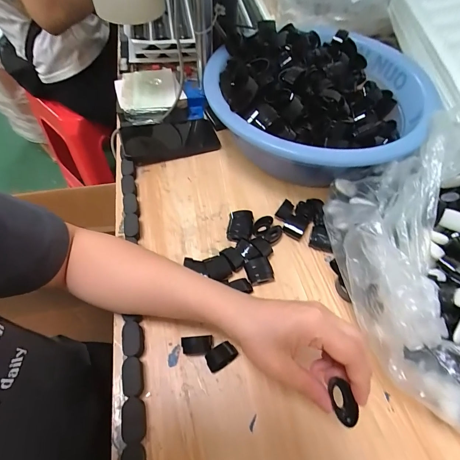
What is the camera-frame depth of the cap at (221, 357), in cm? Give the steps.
Opposite edges: (207, 366), (234, 346)
Physical size parallel to the image plane ≈ 3.6 cm
Size in the image = √((234 − 207)² + (366 − 346)²) = 34 px
Focal length ≈ 290 px
Distance = focal length × physical size ÷ size in the image = 290 × 3.6 ÷ 34 = 30.7 cm
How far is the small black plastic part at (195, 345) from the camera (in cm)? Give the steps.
Opposite edges: (181, 346), (213, 343)
Physical size parallel to the image plane ≈ 3.5 cm
Size in the image = √((213 − 181)² + (346 − 343)²) = 32 px
Distance = focal length × physical size ÷ size in the image = 290 × 3.5 ÷ 32 = 31.7 cm
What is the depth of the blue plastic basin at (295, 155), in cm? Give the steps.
Opposite edges: (219, 119), (439, 97)
Physical size parallel to the image plane ≈ 36.2 cm
Size in the image = √((439 − 219)² + (119 − 97)²) = 221 px
Distance = focal length × physical size ÷ size in the image = 290 × 36.2 ÷ 221 = 47.5 cm
